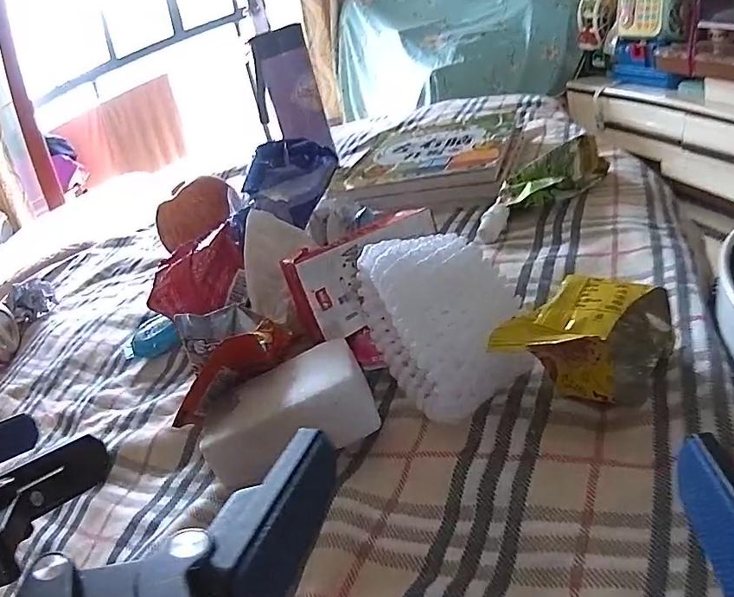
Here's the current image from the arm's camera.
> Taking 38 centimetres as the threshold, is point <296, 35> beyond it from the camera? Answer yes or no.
Yes
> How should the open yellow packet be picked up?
Grip it gently and keep any contents from spilling
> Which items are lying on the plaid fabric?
Crumpled wrappers, white foam pieces, a red and white box, and books
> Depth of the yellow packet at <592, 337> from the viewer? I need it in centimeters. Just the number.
18.4
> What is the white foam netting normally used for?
Cushioning fragile items, such as fruit
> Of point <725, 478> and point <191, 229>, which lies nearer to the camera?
point <725, 478>
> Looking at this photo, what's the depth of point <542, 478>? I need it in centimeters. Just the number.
18.6
